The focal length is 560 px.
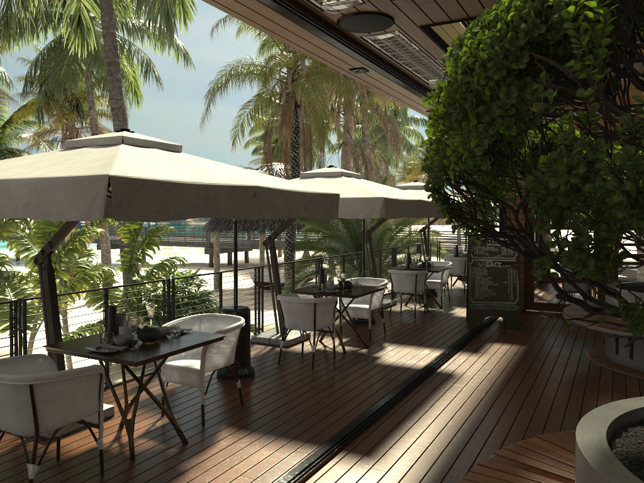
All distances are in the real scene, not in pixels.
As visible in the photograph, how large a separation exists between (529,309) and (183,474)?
771cm

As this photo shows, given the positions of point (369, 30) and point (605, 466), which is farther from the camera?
point (369, 30)

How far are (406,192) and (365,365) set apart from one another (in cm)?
228

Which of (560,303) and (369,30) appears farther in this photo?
(560,303)

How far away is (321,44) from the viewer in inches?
166

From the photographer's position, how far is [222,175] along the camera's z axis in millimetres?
3618

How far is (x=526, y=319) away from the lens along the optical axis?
913 cm

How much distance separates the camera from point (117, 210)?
8.49ft

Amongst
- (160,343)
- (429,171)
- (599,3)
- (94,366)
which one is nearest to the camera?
(599,3)

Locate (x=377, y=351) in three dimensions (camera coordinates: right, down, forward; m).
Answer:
(0.68, 1.50, 6.92)

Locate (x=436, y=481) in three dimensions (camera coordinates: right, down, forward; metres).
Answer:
(0.73, 1.59, 3.54)

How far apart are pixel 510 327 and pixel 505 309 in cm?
27

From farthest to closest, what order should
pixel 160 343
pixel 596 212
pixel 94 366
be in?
pixel 160 343 → pixel 94 366 → pixel 596 212

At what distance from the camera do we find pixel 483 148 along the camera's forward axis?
1473mm

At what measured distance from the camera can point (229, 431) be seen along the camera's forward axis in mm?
4351

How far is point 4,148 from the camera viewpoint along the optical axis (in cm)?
3255

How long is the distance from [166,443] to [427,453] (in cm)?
190

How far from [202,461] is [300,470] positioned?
715 mm

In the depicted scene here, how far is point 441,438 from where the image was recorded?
13.9 feet

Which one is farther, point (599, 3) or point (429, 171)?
point (429, 171)

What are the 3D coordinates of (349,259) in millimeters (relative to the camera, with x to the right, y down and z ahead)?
(851, 889, 17347)

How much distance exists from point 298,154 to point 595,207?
15.9 metres

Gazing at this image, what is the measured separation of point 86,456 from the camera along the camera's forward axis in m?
3.90
